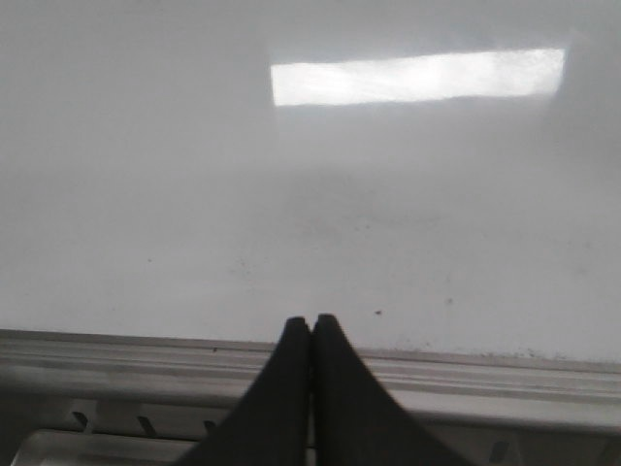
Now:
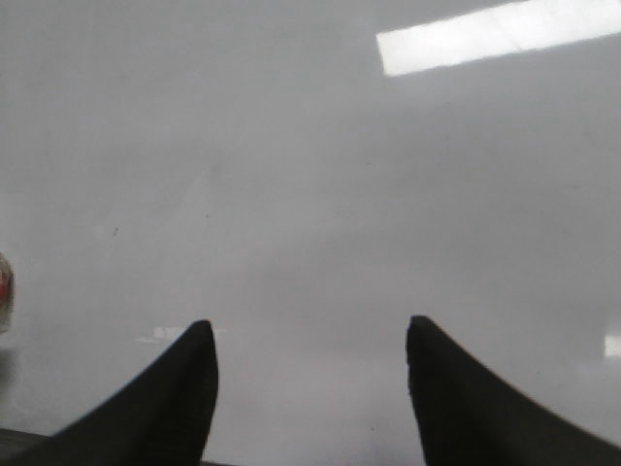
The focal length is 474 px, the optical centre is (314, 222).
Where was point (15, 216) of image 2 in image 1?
out of view
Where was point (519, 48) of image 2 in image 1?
out of view
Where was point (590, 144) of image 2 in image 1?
out of view
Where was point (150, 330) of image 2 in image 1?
out of view
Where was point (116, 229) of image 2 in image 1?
out of view
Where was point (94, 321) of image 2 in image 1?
out of view
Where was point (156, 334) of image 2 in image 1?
out of view
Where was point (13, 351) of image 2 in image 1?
out of view
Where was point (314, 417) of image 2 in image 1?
[86, 257]
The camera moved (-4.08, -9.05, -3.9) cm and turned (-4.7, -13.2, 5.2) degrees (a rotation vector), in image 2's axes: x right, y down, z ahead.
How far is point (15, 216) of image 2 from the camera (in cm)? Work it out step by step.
Same point in image 1: out of view, so can't triangulate
Estimated depth: about 30.4 cm
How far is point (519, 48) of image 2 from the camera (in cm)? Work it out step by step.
Same point in image 1: out of view, so can't triangulate
Estimated depth: about 20.0 cm
